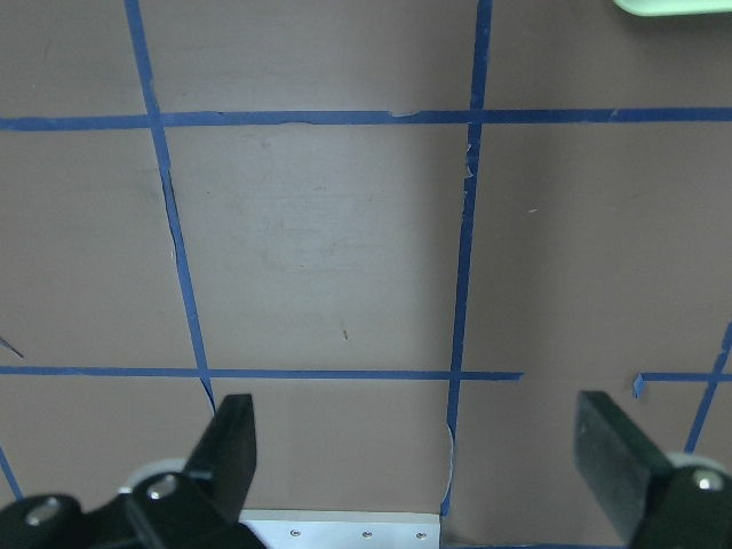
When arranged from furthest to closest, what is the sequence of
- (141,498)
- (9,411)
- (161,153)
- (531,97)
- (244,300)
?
(9,411), (244,300), (161,153), (531,97), (141,498)

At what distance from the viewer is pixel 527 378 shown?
49.6 cm

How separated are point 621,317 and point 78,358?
1.629 ft

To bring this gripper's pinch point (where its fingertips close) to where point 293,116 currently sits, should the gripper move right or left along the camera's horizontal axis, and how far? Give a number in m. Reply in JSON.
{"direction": "left", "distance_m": 0.072}

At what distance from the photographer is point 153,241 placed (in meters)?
0.444

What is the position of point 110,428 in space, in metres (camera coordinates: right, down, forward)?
(-0.269, 0.158, 0.542)

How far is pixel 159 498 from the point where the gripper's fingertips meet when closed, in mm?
82

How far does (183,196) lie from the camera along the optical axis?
1.392 feet

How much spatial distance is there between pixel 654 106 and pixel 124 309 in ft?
1.508

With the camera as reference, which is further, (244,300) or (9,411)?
(9,411)

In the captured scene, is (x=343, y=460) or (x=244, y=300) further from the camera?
(x=343, y=460)

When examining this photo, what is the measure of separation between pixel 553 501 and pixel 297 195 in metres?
0.422

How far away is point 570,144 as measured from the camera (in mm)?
397

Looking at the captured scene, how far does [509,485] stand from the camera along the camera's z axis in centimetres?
56.1

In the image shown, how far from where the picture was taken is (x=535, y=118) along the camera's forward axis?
1.276 ft

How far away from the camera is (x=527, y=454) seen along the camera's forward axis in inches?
21.25

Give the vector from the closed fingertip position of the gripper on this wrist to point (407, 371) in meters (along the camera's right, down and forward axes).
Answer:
(0.019, 0.053, 0.337)

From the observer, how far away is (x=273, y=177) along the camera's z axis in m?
0.414

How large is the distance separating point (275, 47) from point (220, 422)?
0.315 meters

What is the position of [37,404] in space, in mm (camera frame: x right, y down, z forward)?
(-337, 131, 531)

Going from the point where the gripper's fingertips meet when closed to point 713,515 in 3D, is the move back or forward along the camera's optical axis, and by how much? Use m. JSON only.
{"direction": "back", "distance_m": 0.072}

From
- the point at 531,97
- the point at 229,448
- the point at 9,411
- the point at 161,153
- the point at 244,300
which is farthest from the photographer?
the point at 9,411

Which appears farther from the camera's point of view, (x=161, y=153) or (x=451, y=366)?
(x=451, y=366)

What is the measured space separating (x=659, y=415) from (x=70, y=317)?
55.7cm

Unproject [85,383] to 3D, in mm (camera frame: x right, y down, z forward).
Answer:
(-280, 107, 516)

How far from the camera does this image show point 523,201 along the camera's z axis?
1.371 ft

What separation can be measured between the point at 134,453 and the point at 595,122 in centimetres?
53.5
